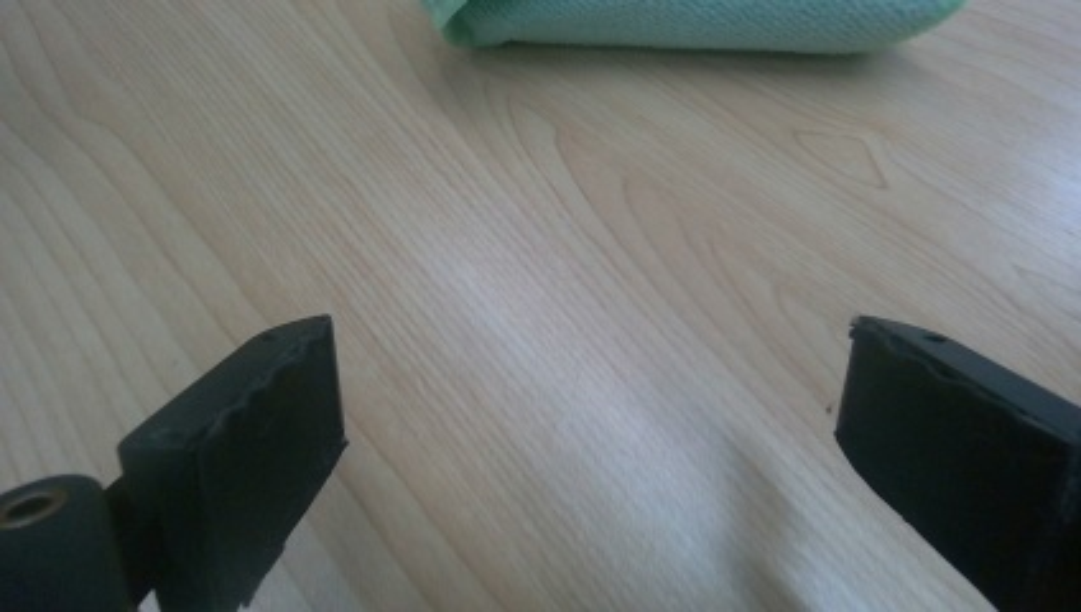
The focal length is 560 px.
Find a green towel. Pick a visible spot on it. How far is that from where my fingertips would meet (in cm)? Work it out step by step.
Where the fingertips would meet: at (583, 337), depth ≈ 11.2 cm
Green towel: at (804, 26), depth ≈ 16.8 cm
Ahead = object depth - fingertip depth = 16.8 - 11.2 = 5.6 cm
Right of the fingertips ≈ 7.2 cm
Down from the fingertips ≈ -9.2 cm
Distance = √(ahead² + right² + down²) = √(5.6² + 7.2² + (-9.2)²) = 13.0 cm
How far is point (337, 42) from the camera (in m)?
0.208
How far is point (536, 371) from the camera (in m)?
0.140
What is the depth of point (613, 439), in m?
0.131
